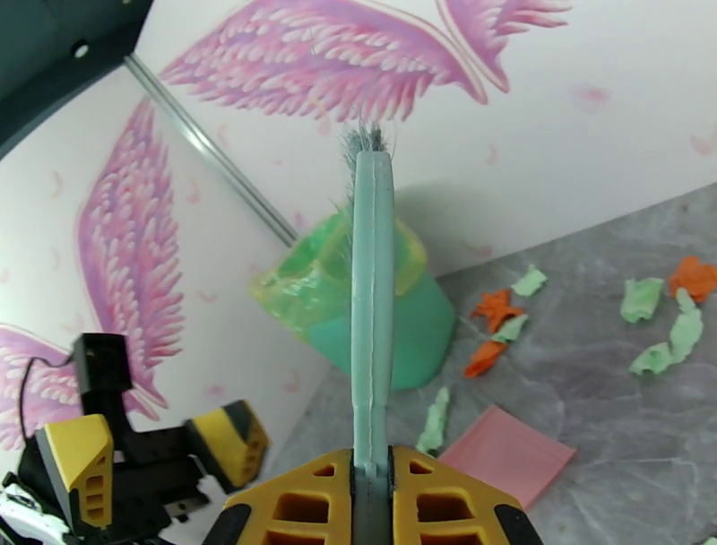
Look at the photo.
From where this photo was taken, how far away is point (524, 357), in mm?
470 mm
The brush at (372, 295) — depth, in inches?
3.2 in
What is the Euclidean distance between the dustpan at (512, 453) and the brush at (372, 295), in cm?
38.4 cm
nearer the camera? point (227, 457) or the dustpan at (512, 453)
Point (227, 457)
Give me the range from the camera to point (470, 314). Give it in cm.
63.3 cm
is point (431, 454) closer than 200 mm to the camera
No
